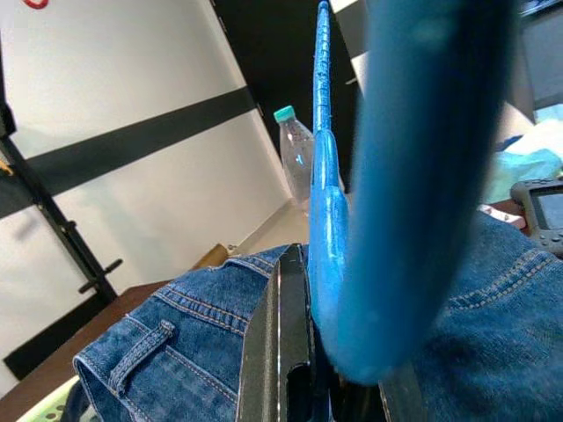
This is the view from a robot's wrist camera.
Looking through the camera, the spot at pixel column 456, row 105 is about 3 centimetres away.
Looking through the camera, the spot at pixel column 167, row 311 is about 23 centimetres away.
Looking through the camera, the spot at pixel column 304, row 129 is about 53 centimetres away.
Looking through the camera, the spot at pixel column 527, row 149 is about 98 centimetres away.
Looking through the camera, the spot at pixel column 280, row 368 is about 6 centimetres away.
Looking through the camera, the spot at pixel column 362, row 407 is about 6 centimetres away.
